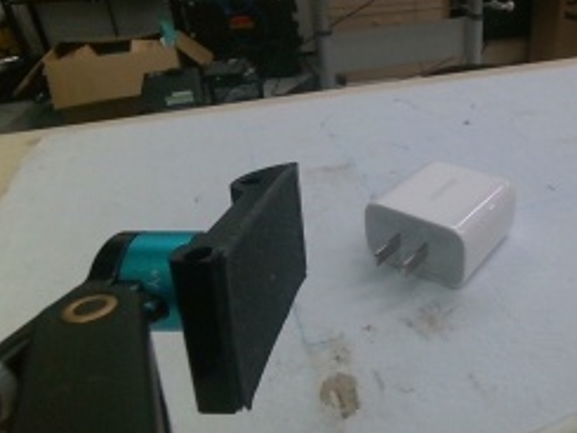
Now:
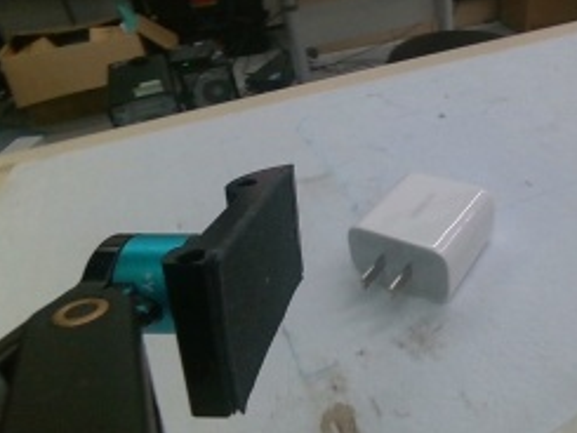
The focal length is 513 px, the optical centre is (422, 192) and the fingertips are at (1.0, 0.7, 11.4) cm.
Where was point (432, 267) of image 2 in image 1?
[448, 248]
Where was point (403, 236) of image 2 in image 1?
[422, 214]
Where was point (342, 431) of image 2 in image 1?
[342, 400]
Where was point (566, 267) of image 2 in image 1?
out of view
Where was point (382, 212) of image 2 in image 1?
[402, 193]
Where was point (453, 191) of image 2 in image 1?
[475, 180]
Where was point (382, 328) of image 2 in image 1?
[392, 306]
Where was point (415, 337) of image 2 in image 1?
[425, 318]
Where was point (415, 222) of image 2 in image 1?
[435, 204]
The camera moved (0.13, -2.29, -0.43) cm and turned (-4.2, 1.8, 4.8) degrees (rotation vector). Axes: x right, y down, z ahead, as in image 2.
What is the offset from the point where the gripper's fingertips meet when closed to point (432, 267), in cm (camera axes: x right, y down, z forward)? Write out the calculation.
In image 1: (448, 248)
Lens distortion: small
With the camera's turn undone = (448, 248) rotated by (4.2, -1.8, -4.8) degrees = (435, 208)
Disparity in y = 208 - 267 = -59 px
Pixels from centre = 208 - 192 = 16 px
Depth = (focal length * move down - pixels from centre * move ahead) / disparity = (513 * (-2.29) - 16 * (-0.43)) / (-59) = (-1174.77 - (-6.88)) / (-59) = -1167.89 / (-59) = 19.8 cm
Right of the camera = (x - centre x) * depth / focal length = (432 - 422) * 19.8 / 513 = 0.4 cm
Down from the camera = (y - centre y) * depth / focal length = (267 - 192) * 19.8 / 513 = 2.9 cm
From the fingertips = (right, down, depth) - fingertips = (0.4, 2.9, 19.8) - (1.0, 0.7, 11.4) = (-0.6, 2.2, 8.4) cm
Between the fingers? no
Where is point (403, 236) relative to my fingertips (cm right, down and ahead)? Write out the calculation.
In image 1: (422, 214)
Lens distortion: small
With the camera's turn undone = (422, 214) rotated by (4.2, -1.8, -4.8) degrees = (406, 177)
Disparity in y = 177 - 236 = -59 px
Pixels from centre = 177 - 192 = -15 px
Depth = (focal length * move down - pixels from centre * move ahead) / disparity = (513 * (-2.29) - (-15) * (-0.43)) / (-59) = (-1174.77 - 6.45) / (-59) = -1181.22 / (-59) = 20.0 cm
Right of the camera = (x - centre x) * depth / focal length = (403 - 422) * 20.0 / 513 = -0.7 cm
Down from the camera = (y - centre y) * depth / focal length = (236 - 192) * 20.0 / 513 = 1.7 cm
From the fingertips = (right, down, depth) - fingertips = (-0.7, 1.7, 20.0) - (1.0, 0.7, 11.4) = (-1.7, 1.0, 8.6) cm
Between the fingers? no
